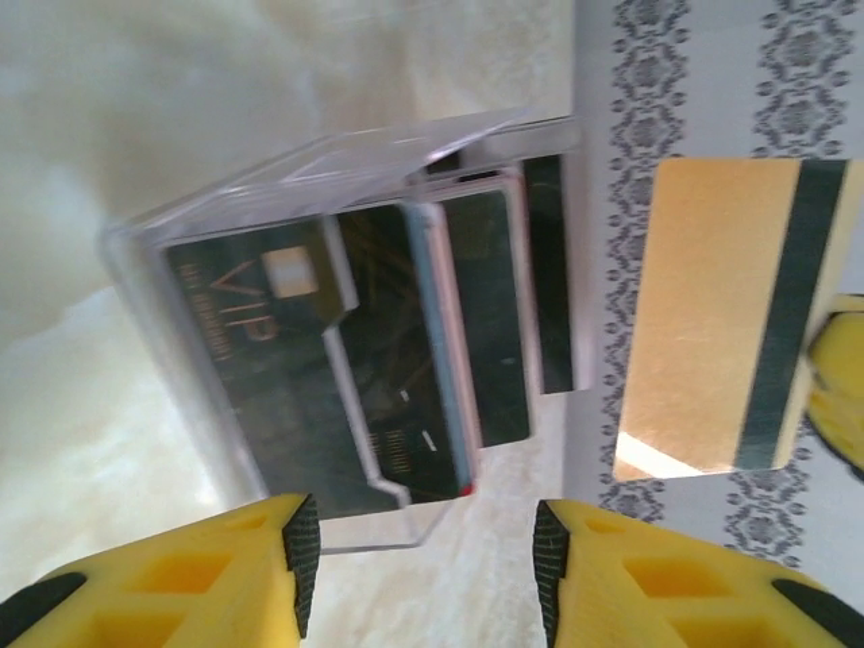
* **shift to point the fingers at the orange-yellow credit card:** 0.074 m right and 0.017 m up
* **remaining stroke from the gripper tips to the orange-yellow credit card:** 0.055 m
